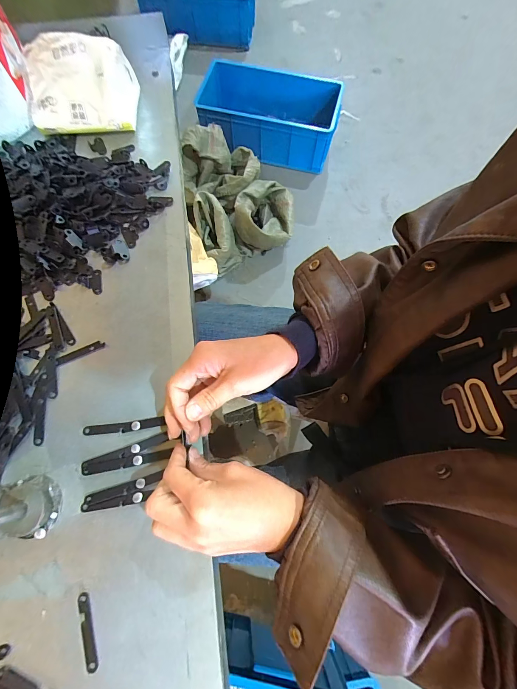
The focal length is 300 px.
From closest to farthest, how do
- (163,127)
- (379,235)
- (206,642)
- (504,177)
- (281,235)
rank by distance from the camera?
1. (504,177)
2. (206,642)
3. (163,127)
4. (281,235)
5. (379,235)

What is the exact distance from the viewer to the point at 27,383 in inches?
11.57

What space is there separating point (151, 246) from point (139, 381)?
155 millimetres

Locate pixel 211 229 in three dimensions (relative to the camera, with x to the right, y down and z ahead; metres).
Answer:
(-0.185, -0.454, 1.195)

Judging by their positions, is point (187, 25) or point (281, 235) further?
point (187, 25)

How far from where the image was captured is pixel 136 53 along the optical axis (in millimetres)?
434

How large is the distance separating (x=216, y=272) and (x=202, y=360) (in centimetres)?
94.2

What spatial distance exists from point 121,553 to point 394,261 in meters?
0.372

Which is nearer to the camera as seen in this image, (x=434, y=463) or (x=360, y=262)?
(x=434, y=463)

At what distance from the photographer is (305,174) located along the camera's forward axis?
1392 millimetres

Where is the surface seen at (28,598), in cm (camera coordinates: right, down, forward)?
(-18.6, 20.6, 24.4)

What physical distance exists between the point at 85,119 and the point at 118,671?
0.556m

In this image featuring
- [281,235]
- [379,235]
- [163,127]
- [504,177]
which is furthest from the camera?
[379,235]

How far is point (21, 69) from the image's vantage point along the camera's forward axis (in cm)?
35.9

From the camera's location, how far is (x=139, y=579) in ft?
0.813

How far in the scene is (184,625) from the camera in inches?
9.57

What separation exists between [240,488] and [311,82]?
63.99 inches

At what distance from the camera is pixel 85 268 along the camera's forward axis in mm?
334

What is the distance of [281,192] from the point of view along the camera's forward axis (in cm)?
120.5

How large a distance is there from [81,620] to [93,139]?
0.511 meters

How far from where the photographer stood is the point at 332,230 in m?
1.339

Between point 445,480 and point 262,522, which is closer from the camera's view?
point 445,480

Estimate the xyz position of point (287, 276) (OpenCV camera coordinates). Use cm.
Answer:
(11.6, -27.6, 122.6)
